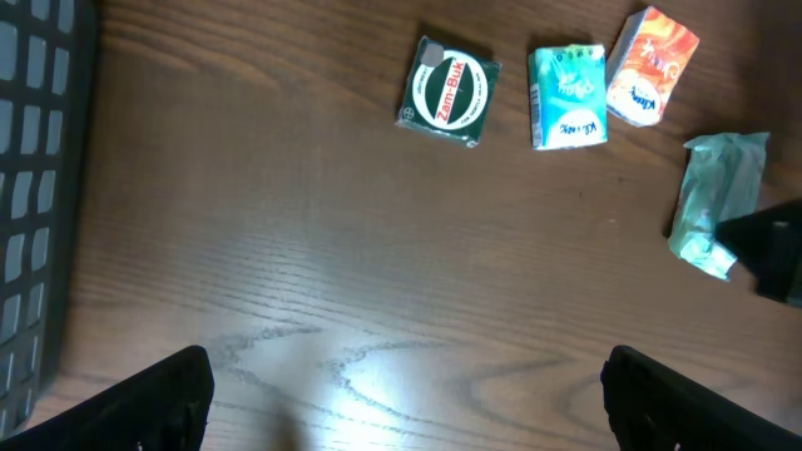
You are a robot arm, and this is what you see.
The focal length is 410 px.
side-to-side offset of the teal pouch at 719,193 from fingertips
Right by 10.5in.
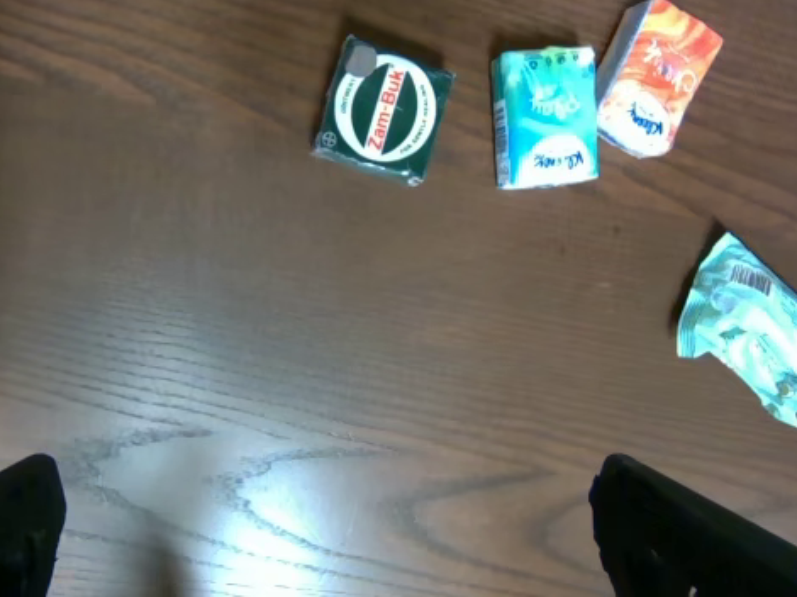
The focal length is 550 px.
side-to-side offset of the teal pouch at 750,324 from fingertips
Right by 10.7in.
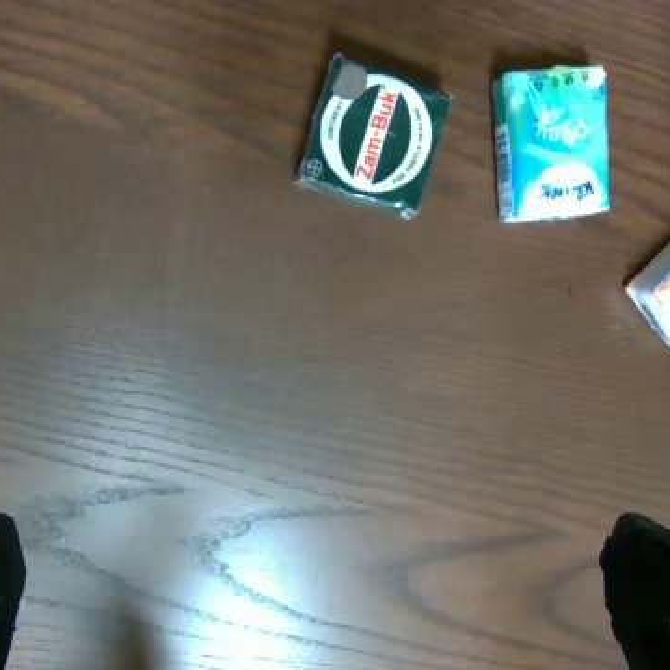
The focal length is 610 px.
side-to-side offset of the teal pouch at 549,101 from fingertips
Right by 4.7in.
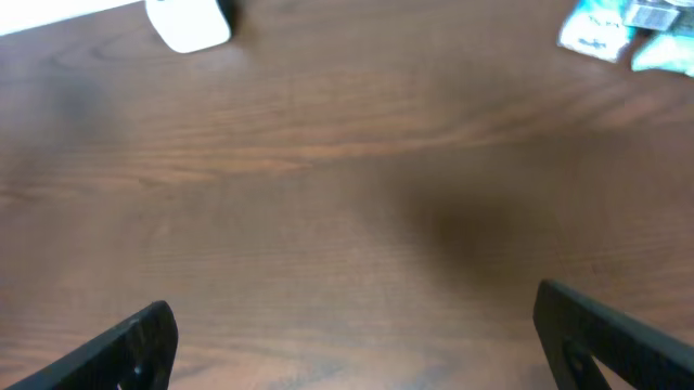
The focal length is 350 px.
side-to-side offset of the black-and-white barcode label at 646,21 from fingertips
Right by 10.0in.
